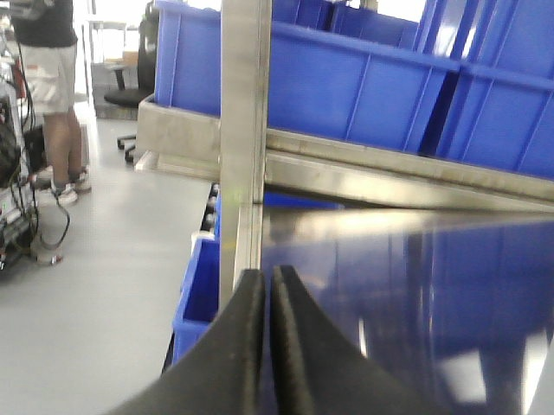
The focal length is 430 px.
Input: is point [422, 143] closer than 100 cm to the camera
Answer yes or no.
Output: yes
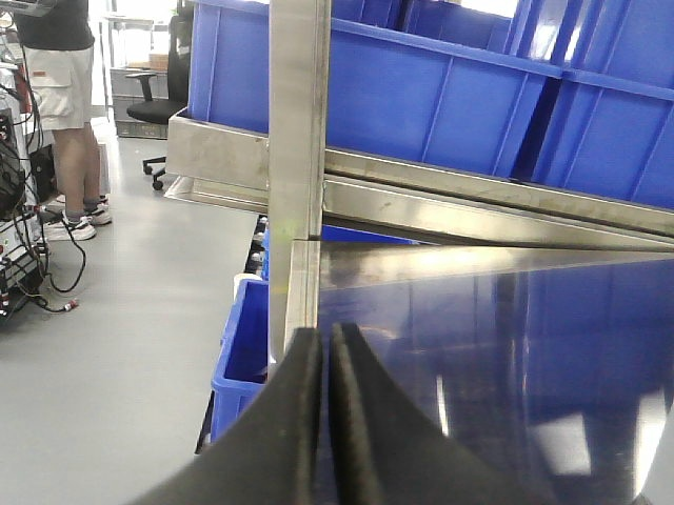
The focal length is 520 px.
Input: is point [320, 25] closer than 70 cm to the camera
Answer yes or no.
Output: yes
